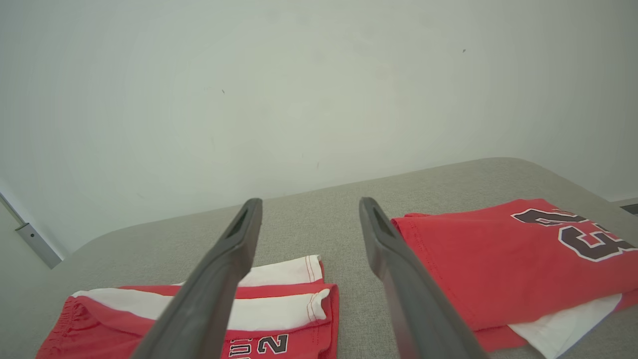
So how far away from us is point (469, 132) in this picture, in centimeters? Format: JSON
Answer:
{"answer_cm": 58.6}
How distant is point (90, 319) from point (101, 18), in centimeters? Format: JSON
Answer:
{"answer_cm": 64.8}
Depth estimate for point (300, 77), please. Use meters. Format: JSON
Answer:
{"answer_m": 0.567}
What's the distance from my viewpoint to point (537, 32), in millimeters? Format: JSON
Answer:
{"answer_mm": 491}
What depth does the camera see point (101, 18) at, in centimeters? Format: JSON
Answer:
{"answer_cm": 53.6}
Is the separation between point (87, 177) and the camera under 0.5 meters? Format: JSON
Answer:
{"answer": false}
